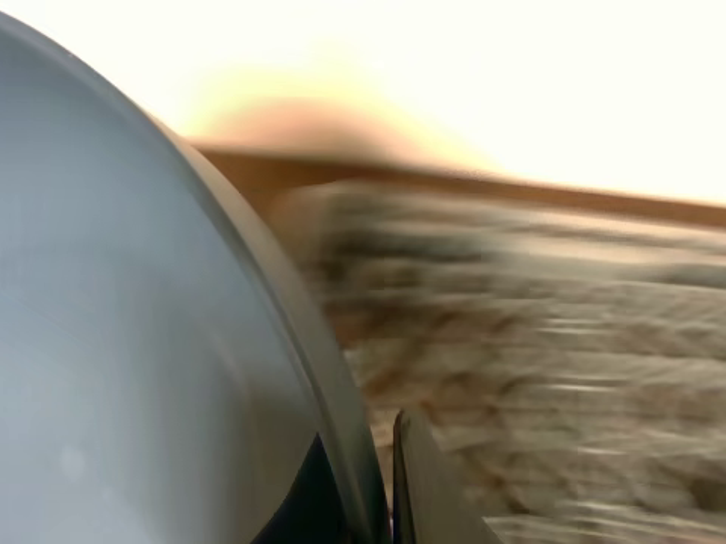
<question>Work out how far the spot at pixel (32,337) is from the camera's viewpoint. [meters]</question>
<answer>Roughly 0.130 meters.</answer>
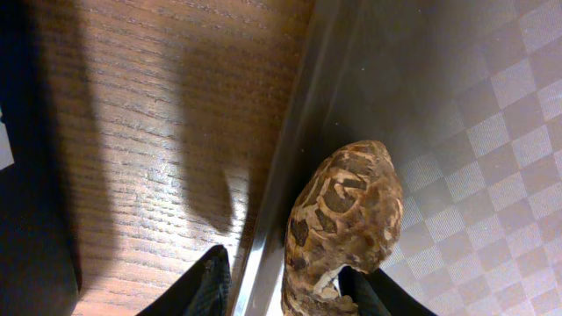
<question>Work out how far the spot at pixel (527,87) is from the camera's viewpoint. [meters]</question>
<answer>Roughly 0.093 meters.</answer>
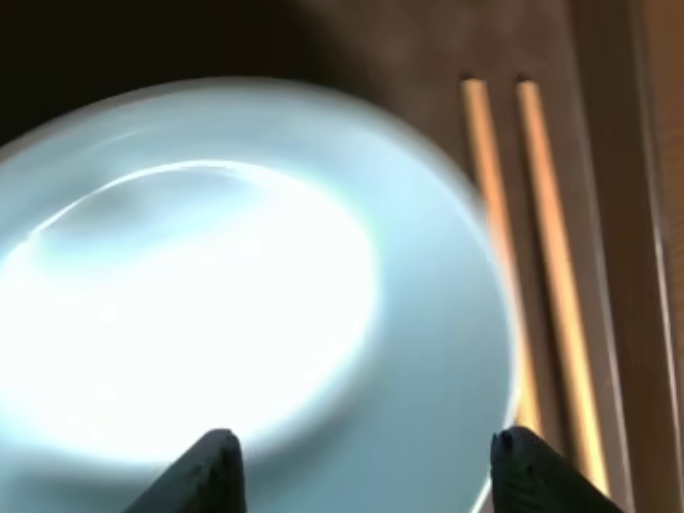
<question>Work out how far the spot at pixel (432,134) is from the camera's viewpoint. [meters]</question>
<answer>Roughly 0.168 meters.</answer>
